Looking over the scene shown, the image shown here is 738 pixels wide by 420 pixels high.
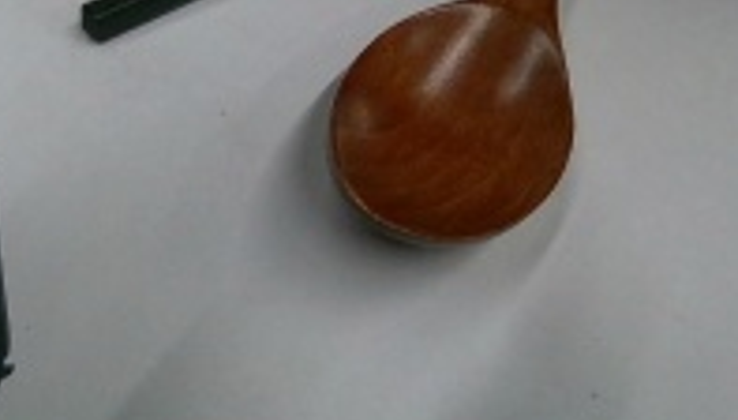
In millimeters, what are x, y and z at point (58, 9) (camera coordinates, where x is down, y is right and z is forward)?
(-40, -63, 158)

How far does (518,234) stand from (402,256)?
2.3 cm

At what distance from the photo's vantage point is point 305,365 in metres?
0.129

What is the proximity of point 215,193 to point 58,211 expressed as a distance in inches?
1.05

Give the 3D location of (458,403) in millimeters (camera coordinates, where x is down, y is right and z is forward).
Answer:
(30, 14, 131)

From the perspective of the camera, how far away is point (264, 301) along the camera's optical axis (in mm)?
133

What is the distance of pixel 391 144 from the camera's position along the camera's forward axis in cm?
13.5

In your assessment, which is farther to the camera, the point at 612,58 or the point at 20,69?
the point at 612,58

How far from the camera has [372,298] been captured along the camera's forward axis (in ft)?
0.451

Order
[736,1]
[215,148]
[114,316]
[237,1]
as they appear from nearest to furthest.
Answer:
[114,316], [215,148], [237,1], [736,1]

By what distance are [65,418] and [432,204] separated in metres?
0.064

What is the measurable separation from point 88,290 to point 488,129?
0.073 meters

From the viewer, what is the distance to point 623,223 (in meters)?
0.157

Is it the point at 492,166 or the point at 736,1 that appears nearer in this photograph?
the point at 492,166

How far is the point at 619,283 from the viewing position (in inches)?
5.87

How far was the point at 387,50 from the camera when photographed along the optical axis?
0.148m

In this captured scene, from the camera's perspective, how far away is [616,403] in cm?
13.6

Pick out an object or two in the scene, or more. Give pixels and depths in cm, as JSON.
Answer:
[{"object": "wooden spoon", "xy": [455, 121], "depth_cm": 14.1}]
